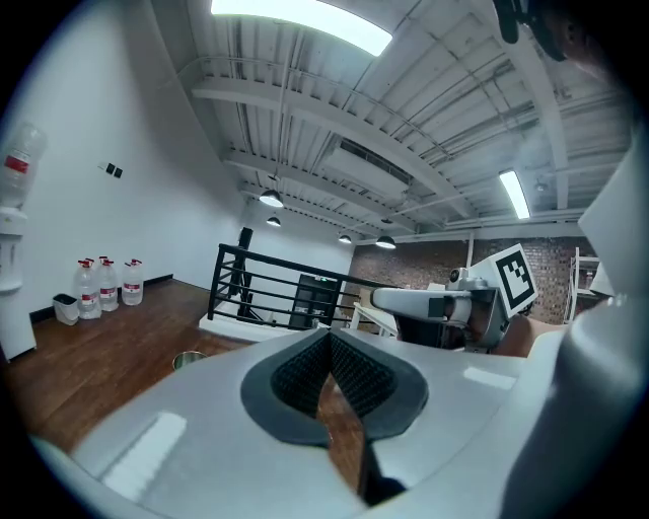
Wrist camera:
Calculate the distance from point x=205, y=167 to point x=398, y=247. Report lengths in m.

5.863 m

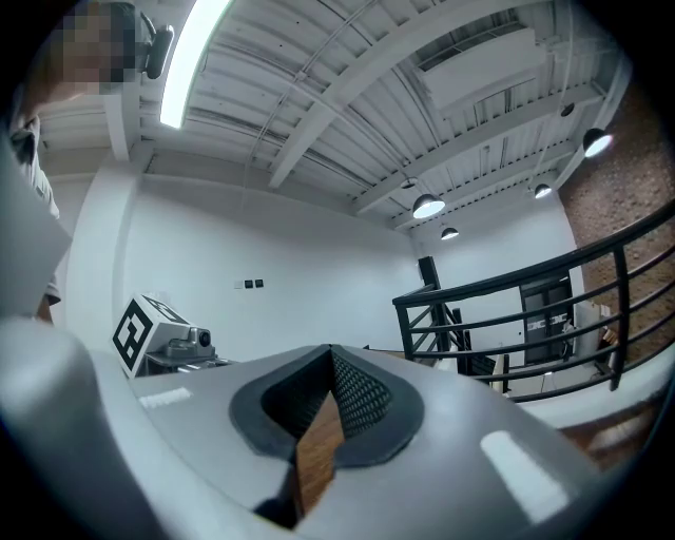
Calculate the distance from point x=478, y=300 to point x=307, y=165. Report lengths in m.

6.025 m

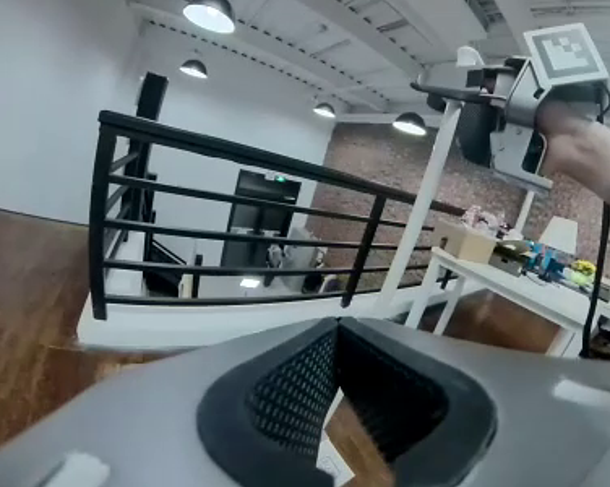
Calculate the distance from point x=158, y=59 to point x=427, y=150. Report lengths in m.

6.074 m

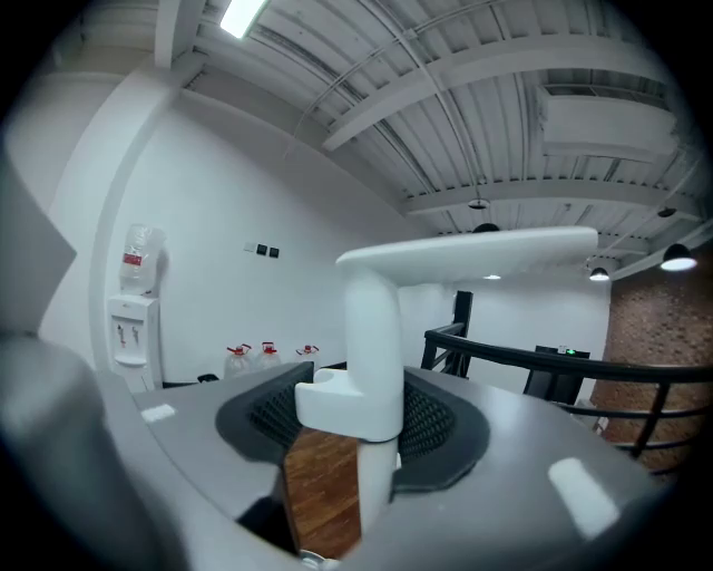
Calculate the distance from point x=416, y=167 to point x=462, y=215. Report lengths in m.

1.768 m

